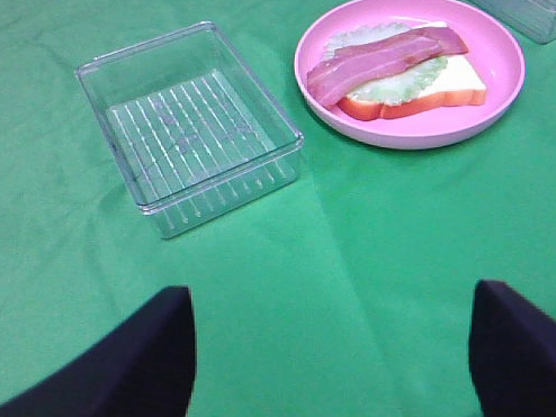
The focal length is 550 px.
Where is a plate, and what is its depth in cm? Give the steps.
Pixel: (495, 55)
Edges: (295, 70), (523, 70)
Apparent size = 523 − 295 = 228 px
True size ≈ 20.7 cm
Depth = focal length × true size / apparent size = 550 × 20.7 / 228 = 49.9 cm
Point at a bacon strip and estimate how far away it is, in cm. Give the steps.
Pixel: (356, 65)
Edges: (307, 89), (451, 30)
Apparent size = √((451 − 307)² + (89 − 30)²) = 156 px
True size ≈ 15.6 cm
Depth = focal length × true size / apparent size = 550 × 15.6 / 156 = 55.0 cm
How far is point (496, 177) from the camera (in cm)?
45.9
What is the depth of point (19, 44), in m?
0.599
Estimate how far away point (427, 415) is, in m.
0.340
